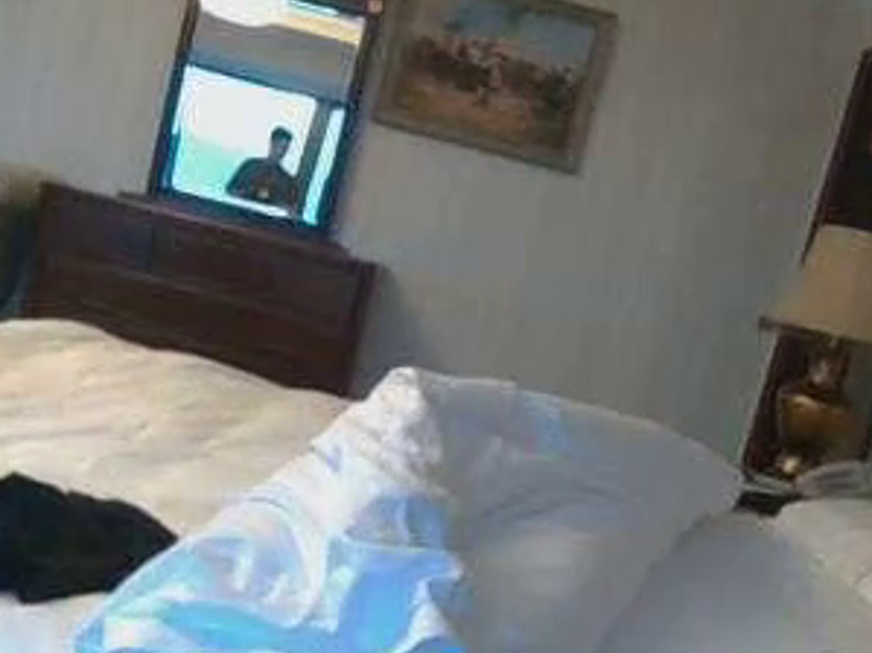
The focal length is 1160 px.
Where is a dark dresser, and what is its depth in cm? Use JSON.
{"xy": [255, 298], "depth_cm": 396.4}
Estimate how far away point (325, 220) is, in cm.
437.2
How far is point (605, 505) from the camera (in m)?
1.488
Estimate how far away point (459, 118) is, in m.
4.349
